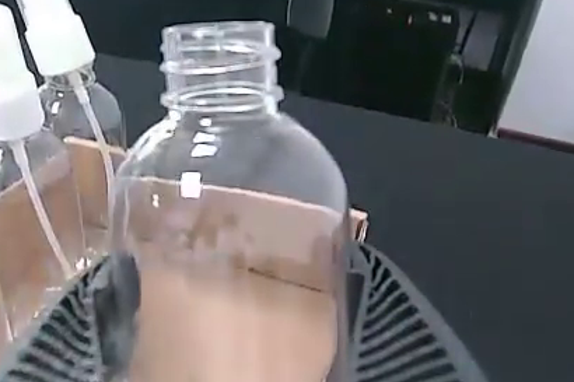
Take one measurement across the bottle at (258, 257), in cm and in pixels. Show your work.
True size ≈ 4.1 cm
Edges: (116, 261), (345, 256)
Size in pixels = sqrt((345 - 116)^2 + (261 - 256)^2) = 229 px
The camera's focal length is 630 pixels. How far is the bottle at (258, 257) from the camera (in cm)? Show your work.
Distance = focal length * true size / size in pixels = 630 * 4.1 / 229 = 11.3 cm
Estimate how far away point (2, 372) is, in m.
0.09
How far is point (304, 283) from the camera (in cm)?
11.2
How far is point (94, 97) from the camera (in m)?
0.26
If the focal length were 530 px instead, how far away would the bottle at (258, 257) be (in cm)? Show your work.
Distance = focal length * true size / size in pixels = 530 * 4.1 / 229 = 9.5 cm
